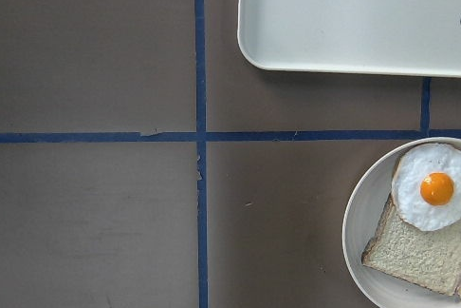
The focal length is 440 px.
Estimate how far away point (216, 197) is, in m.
0.476
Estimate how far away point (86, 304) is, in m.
0.488
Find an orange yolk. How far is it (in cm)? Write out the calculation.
Location: (435, 188)
Opposite edges: (420, 189), (453, 189)
Size in pixels = 453 - 420 = 33 px
Actual size: about 3.3 cm
Distance = focal length * actual size / size in pixels = 440 * 3.3 / 33 = 44.0 cm
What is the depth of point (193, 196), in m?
0.475
